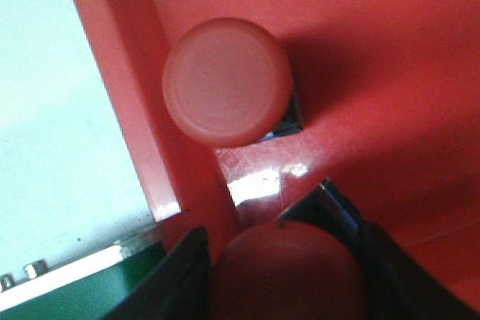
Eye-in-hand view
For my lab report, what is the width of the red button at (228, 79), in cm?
3.9 cm.

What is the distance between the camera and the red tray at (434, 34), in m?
0.203 m.

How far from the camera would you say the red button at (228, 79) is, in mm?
138 mm.

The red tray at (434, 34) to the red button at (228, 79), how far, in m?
0.108 m.

